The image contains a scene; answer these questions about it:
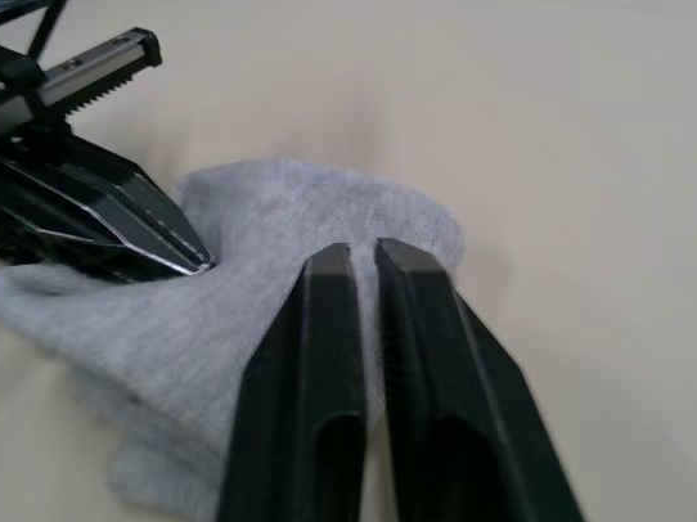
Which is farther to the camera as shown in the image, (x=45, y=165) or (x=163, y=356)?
(x=45, y=165)

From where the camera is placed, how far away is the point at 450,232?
12.7 cm

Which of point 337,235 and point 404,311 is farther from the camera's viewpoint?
point 337,235

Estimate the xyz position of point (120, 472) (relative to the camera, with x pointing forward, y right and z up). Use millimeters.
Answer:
(99, -45, -42)

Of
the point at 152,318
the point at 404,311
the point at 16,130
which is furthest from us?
the point at 16,130

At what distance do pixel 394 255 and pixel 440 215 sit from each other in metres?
0.05

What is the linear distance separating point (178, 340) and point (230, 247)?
0.098 feet

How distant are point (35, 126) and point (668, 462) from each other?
17.4 cm

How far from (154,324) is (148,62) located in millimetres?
121

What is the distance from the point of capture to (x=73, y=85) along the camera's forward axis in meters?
0.15

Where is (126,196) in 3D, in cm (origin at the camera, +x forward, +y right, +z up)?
(13.0, -5.8, 1.7)

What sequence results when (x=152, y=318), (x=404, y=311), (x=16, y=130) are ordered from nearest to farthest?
(x=404, y=311)
(x=152, y=318)
(x=16, y=130)

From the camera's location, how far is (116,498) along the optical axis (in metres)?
0.10

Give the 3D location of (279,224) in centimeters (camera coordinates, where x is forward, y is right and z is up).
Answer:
(12.1, -1.7, 0.9)

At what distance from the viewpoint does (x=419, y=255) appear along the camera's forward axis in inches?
3.34

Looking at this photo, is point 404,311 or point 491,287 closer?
point 404,311

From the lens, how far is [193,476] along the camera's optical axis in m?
0.09

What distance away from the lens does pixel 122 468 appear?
9.9 centimetres

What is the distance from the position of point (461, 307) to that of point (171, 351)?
55mm

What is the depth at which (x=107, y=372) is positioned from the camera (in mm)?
94

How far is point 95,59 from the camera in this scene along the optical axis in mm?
158

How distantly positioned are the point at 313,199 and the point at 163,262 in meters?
0.04

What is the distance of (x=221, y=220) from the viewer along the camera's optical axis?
0.422 ft
